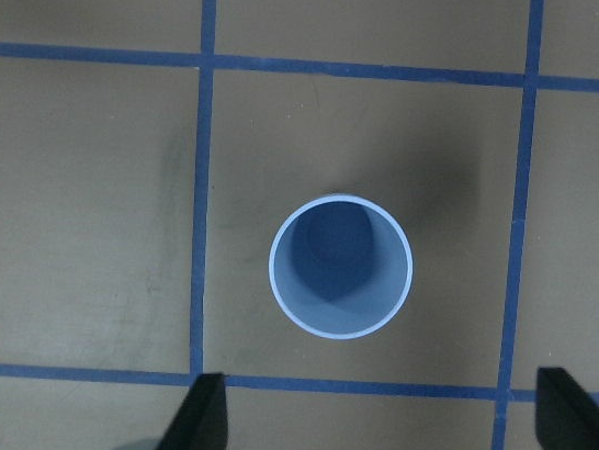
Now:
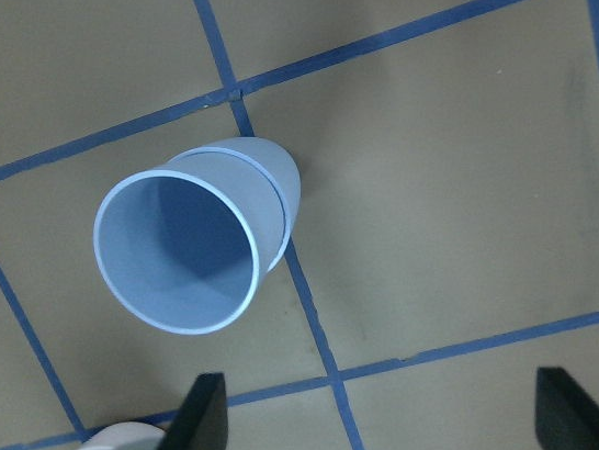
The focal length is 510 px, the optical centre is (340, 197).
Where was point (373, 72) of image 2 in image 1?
[2, 77]
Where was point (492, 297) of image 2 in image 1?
[52, 328]
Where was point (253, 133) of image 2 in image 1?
out of view
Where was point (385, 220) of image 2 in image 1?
out of view
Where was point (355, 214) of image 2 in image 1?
out of view
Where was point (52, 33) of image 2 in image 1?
out of view
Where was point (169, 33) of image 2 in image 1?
out of view
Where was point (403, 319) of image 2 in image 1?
out of view
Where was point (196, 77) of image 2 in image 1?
out of view
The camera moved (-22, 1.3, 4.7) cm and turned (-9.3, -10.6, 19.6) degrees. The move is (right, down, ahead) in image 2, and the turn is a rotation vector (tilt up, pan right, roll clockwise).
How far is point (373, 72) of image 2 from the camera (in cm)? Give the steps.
Match in image 1: (2, 77)
Lens distortion: small
Without the rotation = (2, 77) rotated by (9.3, 10.6, -19.6) degrees = (83, 104)
Disparity in x = 83 − 373 = -290 px
Pixels from centre = 83 − 340 = -257 px
Depth = (focal length × move right − pixels from centre × move ahead) / disparity = (510 × (-22) − (-257) × 4.7) / (-290) = (-11220 − (-1207.9)) / (-290) = -10012.1 / (-290) = 34.5 cm
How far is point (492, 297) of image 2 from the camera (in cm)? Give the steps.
Match in image 1: (52, 328)
Lens distortion: small
Without the rotation = (52, 328) rotated by (9.3, 10.6, -19.6) degrees = (212, 301)
Disparity in x = 212 − 492 = -280 px
Pixels from centre = 212 − 340 = -128 px
Depth = (focal length × move right − pixels from centre × move ahead) / disparity = (510 × (-22) − (-128) × 4.7) / (-280) = (-11220 − (-601.6)) / (-280) = -10618.4 / (-280) = 37.9 cm
